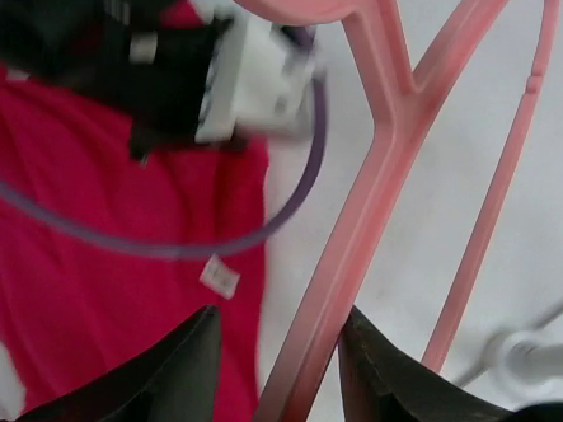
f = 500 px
Give me the depth of the shirt at (79, 261).
(A) 265 mm
(B) 429 mm
=> (B) 429 mm
What depth would a depth sensor at the camera report for the point at (142, 324)?
(A) 711 mm
(B) 410 mm
(C) 2138 mm
(D) 1233 mm
=> (B) 410 mm
Estimate the real-world distance between the shirt at (79, 261) and the point at (59, 380).
(A) 55 mm
(B) 99 mm
=> (B) 99 mm
distance from camera to the point at (29, 360)?
(A) 188 mm
(B) 407 mm
=> (B) 407 mm
What's the distance to the point at (59, 380) from the camera position?
(A) 240 mm
(B) 394 mm
(C) 647 mm
(D) 1062 mm
=> (B) 394 mm
Please give distance of the point at (57, 408) from the point at (92, 118).
(A) 421 mm
(B) 1010 mm
(C) 652 mm
=> (A) 421 mm
Is distance camera to the point at (409, 120) smaller than 60 mm?
(A) No
(B) Yes
=> (A) No
Distance between the point at (29, 360) and the point at (345, 353) please
(A) 378 mm
(B) 545 mm
=> (A) 378 mm
